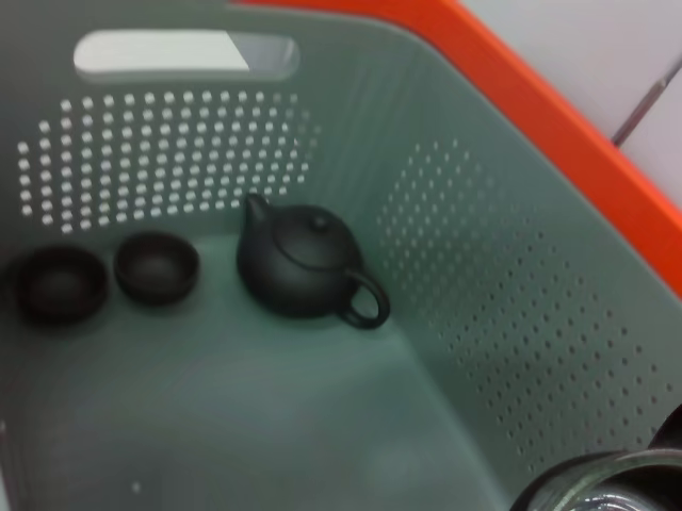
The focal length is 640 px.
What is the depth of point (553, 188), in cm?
30.4
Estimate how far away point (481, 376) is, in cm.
36.8
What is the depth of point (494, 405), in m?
0.363
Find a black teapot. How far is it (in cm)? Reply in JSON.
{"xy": [299, 260], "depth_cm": 36.6}
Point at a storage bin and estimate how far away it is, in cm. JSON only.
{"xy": [522, 249], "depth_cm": 32.5}
